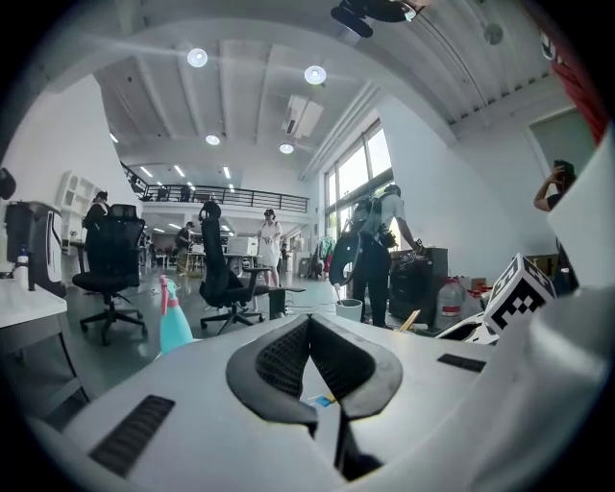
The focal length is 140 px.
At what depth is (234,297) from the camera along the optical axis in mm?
1074

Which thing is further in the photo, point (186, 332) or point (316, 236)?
point (316, 236)

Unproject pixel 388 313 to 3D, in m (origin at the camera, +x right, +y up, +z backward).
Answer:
(1.182, -1.028, -1.853)

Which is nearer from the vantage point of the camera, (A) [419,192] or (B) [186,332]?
(B) [186,332]

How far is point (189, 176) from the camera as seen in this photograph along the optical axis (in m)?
5.214

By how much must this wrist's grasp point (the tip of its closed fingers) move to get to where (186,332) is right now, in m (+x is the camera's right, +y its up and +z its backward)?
(-0.296, -0.158, -0.145)

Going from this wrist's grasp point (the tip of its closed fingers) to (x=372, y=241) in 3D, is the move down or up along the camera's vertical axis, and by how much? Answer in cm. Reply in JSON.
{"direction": "up", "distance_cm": 7.0}

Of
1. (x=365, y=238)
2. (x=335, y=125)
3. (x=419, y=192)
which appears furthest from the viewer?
(x=335, y=125)

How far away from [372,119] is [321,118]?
6.068 feet

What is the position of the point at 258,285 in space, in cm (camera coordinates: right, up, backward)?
(-45.2, -39.0, -127.9)

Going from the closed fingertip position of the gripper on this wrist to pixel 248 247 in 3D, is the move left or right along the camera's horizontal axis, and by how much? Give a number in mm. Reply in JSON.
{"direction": "left", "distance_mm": 869}

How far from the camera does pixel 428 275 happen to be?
137.1 cm

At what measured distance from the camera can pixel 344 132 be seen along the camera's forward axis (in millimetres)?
4252

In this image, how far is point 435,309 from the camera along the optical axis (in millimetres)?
1224

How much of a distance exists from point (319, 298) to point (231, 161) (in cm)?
674.9

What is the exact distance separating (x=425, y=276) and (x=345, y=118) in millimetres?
4917

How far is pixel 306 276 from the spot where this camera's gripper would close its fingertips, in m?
5.727

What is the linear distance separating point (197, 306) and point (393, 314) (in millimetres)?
2825

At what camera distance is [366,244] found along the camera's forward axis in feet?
3.712

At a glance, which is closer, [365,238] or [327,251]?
[365,238]

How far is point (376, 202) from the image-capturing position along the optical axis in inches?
45.89

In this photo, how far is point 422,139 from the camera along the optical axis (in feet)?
6.331

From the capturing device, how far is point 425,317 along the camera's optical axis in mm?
1330

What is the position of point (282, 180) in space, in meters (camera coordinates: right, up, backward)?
(-1.210, 3.096, -6.687)

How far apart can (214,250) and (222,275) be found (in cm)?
20.4

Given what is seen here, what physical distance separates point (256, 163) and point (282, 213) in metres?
2.716

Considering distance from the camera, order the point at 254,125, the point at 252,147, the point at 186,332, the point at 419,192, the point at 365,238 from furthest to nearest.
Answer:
the point at 252,147 > the point at 254,125 > the point at 419,192 > the point at 365,238 > the point at 186,332
